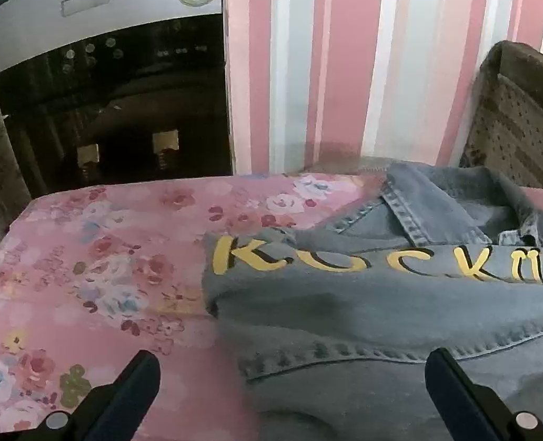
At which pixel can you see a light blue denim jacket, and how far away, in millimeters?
(422,326), 161 millimeters

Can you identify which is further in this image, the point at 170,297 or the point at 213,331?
the point at 170,297

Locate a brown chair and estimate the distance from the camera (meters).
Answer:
(538, 99), 0.501 meters

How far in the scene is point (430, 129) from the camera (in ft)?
2.62

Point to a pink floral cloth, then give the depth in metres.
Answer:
(80, 268), 0.242 metres

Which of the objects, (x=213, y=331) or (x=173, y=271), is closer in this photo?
(x=213, y=331)

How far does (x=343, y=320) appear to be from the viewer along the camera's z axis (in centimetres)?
15.9

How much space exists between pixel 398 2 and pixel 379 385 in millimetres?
778

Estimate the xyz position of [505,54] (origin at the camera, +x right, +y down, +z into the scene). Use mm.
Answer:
(569, -444, 579)

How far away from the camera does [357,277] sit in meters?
0.17

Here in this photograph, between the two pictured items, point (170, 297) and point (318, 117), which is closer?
point (170, 297)

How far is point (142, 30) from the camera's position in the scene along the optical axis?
0.33 meters

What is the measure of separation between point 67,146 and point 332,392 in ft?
1.67

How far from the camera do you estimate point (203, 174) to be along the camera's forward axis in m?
0.50

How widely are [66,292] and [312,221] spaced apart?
22.0 centimetres

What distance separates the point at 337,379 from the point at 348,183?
0.24m

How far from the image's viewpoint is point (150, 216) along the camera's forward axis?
295mm

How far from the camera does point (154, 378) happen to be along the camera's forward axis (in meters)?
0.10

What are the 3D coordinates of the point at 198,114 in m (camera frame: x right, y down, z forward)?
(-0.104, -0.154, 0.443)

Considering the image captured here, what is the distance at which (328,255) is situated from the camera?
18.9cm
